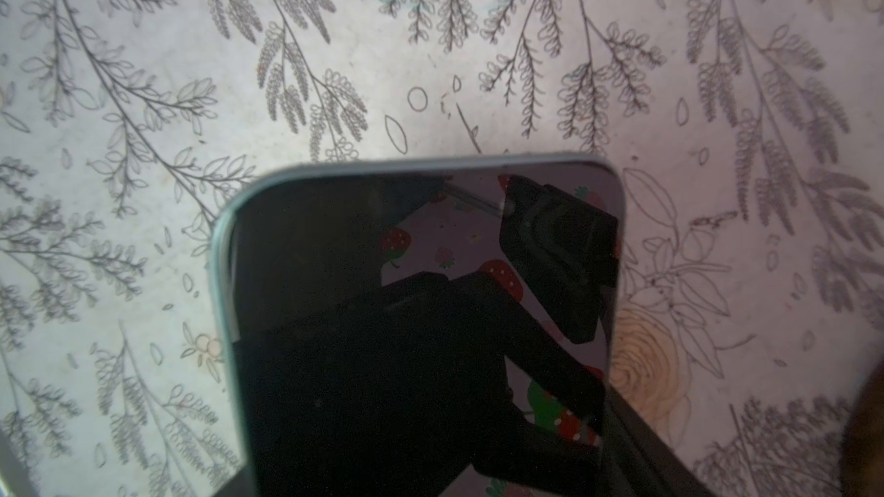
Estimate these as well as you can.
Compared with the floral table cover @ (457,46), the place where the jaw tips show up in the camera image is lower.
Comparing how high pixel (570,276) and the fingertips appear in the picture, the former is higher.
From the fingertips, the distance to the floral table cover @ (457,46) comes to 0.093 m.
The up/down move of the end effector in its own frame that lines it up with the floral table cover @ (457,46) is 0.083 m up.
